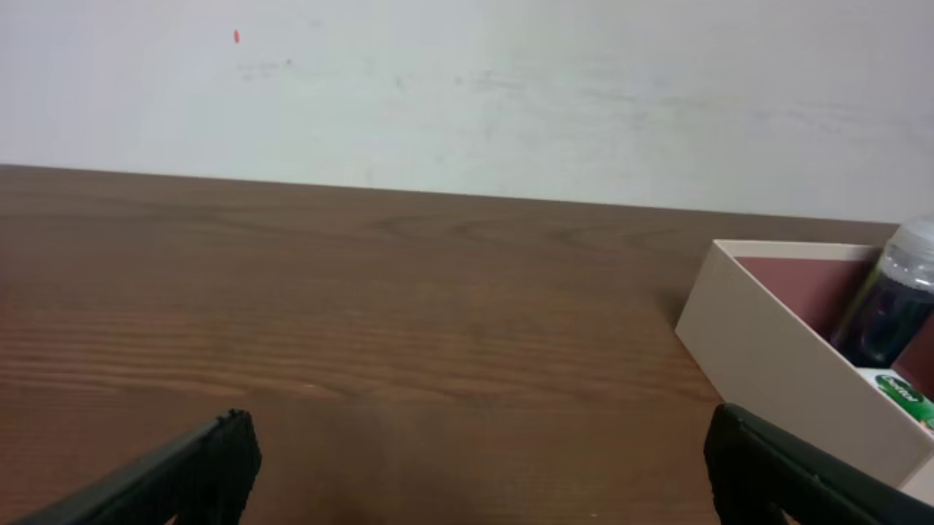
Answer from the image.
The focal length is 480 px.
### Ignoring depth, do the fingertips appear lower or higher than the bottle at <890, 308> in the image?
lower

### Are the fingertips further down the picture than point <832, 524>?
no

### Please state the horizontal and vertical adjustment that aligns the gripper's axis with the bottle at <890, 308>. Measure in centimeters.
31.3 to the right, 11.1 down

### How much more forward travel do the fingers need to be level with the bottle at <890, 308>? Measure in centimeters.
22.9

